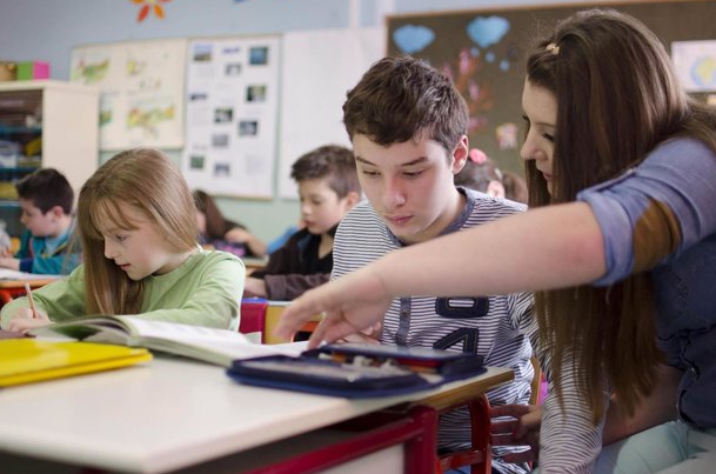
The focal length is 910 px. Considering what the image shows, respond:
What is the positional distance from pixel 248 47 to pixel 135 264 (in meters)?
4.02

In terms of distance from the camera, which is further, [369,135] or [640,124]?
[369,135]

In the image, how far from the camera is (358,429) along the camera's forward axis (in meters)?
0.97

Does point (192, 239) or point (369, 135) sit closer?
point (369, 135)

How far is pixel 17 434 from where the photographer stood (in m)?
0.67

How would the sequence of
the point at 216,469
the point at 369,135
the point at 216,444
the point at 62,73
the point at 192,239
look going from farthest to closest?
1. the point at 62,73
2. the point at 192,239
3. the point at 369,135
4. the point at 216,469
5. the point at 216,444

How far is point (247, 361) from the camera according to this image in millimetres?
974

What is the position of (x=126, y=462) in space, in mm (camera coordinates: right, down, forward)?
(-159, 155, 621)

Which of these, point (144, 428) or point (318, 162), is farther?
point (318, 162)

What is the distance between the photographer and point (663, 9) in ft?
15.0

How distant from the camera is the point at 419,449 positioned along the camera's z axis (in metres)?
1.00

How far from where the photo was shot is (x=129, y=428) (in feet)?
2.30

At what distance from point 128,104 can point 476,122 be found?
2.55m

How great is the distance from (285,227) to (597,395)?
14.5 feet

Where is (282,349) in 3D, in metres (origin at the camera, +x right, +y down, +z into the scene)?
(-0.10, 0.15, 1.22)

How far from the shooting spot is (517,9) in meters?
4.86

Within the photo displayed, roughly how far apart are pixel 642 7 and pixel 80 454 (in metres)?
4.49

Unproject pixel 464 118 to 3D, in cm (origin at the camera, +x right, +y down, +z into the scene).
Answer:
(20, -22, 172)

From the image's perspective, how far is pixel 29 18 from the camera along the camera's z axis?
6.69m

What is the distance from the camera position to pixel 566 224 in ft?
2.93

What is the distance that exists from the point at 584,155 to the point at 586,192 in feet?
0.66

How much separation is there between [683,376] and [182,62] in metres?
5.11

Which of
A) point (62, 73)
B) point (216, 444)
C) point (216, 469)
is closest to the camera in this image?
point (216, 444)
